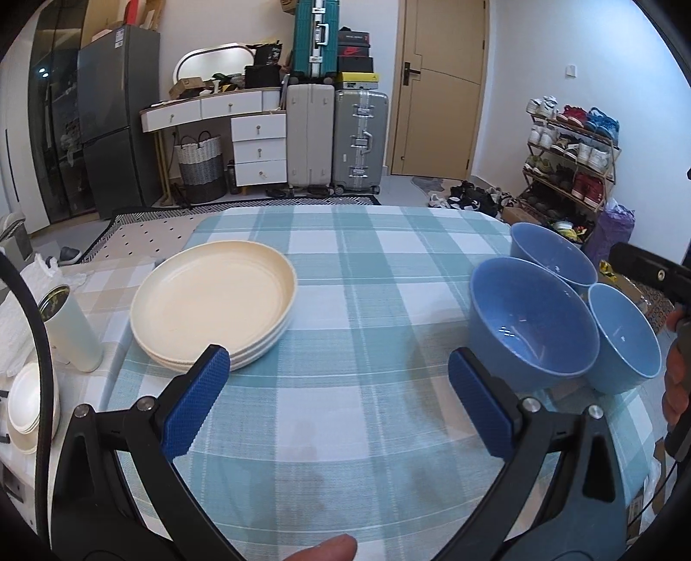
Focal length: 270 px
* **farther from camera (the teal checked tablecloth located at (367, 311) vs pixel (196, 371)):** The teal checked tablecloth located at (367, 311).
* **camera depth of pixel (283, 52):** 59.0 inches.
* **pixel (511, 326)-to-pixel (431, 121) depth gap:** 76.1 inches.
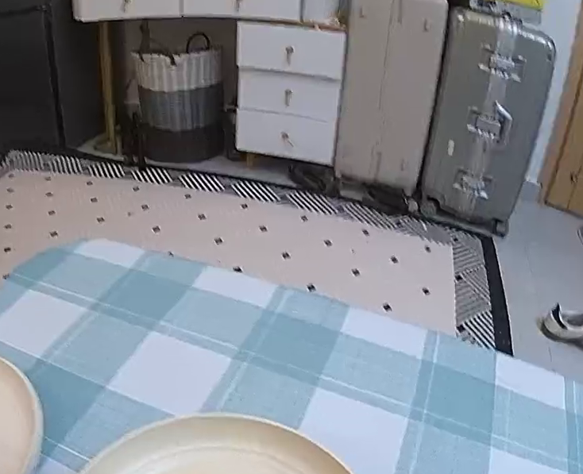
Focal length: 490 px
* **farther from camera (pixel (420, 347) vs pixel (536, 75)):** Pixel (536, 75).
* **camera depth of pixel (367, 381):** 16.6 inches.
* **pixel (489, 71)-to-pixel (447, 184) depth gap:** 10.2 inches.
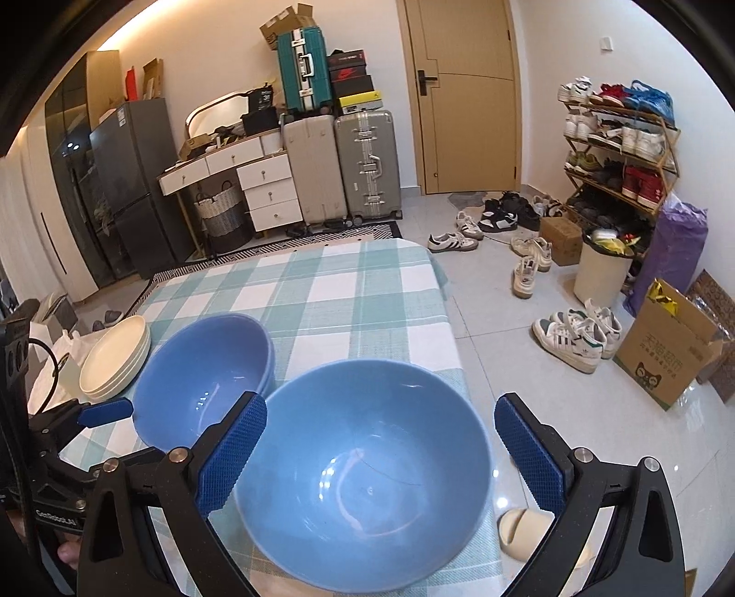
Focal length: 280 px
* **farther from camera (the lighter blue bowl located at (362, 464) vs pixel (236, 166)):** Pixel (236, 166).
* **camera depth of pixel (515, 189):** 97.2 inches.
